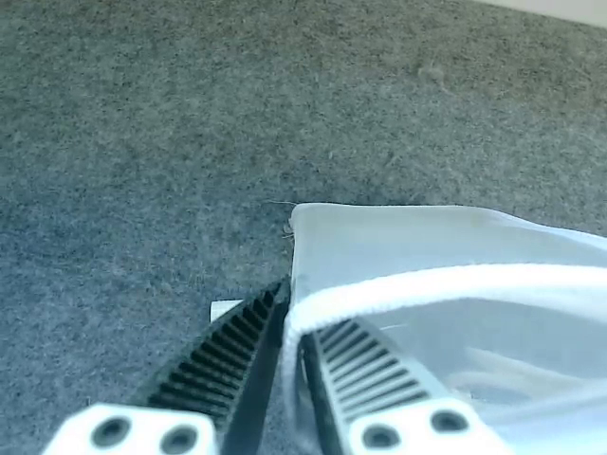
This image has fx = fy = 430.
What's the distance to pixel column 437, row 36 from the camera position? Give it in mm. About 343 millimetres.
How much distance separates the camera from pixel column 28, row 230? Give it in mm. About 248 millimetres.
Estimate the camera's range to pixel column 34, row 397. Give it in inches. About 8.8 inches.
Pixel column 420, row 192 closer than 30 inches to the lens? Yes.
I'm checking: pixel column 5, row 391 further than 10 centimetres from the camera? Yes.
